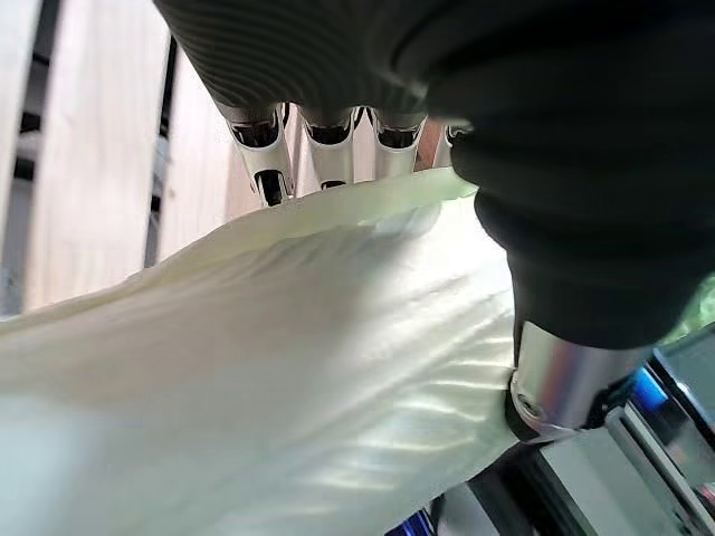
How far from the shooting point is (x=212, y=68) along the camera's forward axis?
75mm

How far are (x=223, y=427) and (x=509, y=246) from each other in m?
0.099

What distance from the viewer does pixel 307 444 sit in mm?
111

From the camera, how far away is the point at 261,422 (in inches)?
4.45

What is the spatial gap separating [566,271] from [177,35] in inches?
3.45

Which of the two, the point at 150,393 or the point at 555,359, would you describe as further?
the point at 150,393

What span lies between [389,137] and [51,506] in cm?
15.3

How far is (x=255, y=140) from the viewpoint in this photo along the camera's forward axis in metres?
0.118

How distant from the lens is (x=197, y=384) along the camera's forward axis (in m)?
0.117

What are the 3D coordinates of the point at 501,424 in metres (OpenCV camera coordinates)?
(0.045, 0.045, 0.116)

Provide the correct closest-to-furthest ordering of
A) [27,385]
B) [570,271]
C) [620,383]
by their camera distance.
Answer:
1. [570,271]
2. [620,383]
3. [27,385]

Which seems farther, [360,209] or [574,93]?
[360,209]

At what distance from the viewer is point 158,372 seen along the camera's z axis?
0.383ft

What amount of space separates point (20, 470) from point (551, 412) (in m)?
0.151

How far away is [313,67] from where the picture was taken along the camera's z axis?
0.069 meters

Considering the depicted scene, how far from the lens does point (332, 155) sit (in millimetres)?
132

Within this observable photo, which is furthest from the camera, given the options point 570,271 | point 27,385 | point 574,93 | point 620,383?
point 27,385

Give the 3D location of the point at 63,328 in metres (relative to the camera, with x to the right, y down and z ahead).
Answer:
(-0.104, 0.014, 0.122)

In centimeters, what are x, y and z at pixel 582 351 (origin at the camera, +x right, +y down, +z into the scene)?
(4.9, 1.4, 7.9)

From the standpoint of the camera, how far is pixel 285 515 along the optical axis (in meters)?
0.109

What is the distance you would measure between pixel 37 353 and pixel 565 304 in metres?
0.156

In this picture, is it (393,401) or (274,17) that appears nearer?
(274,17)

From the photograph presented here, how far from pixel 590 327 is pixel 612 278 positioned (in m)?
0.016
